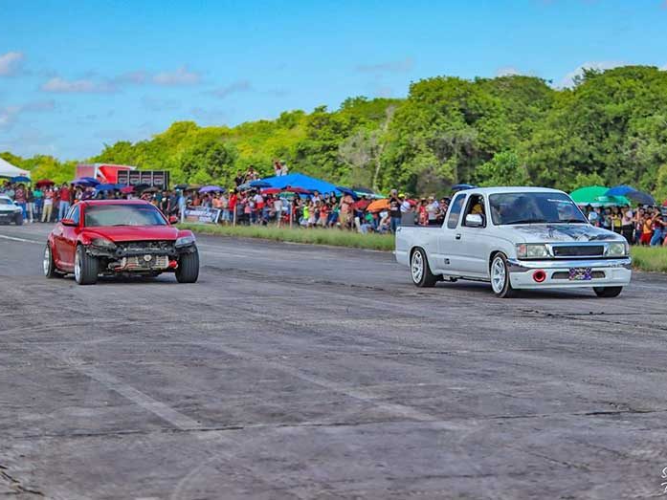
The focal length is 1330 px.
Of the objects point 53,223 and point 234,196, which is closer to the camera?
point 234,196

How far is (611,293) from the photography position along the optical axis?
19.7 meters

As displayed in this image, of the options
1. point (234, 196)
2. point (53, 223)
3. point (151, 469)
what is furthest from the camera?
point (53, 223)

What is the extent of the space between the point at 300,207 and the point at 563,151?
22765 millimetres

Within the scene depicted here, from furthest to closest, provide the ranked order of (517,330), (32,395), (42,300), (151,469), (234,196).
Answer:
1. (234,196)
2. (42,300)
3. (517,330)
4. (32,395)
5. (151,469)

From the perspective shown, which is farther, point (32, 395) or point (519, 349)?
point (519, 349)

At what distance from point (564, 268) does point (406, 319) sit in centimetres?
421

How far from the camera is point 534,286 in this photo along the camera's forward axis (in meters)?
18.9

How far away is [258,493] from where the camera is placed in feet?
20.3

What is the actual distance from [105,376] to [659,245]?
2855cm

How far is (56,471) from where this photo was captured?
6.74 meters

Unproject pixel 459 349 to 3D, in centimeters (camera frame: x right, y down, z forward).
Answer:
(117, 92, 1226)

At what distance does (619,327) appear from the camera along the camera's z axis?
14.5 metres

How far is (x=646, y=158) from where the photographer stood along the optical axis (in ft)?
229

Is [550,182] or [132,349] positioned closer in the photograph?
[132,349]

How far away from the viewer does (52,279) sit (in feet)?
76.0

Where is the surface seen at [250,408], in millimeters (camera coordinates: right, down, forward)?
(-548, 1046, 8731)

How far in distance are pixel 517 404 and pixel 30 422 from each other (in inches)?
125

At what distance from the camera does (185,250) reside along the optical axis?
22.0 m

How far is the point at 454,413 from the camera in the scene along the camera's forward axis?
8.46m

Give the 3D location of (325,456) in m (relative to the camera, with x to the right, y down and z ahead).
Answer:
(-0.04, 1.10, 7.08)

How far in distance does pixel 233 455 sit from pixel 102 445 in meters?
0.83

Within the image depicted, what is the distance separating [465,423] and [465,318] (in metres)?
7.64
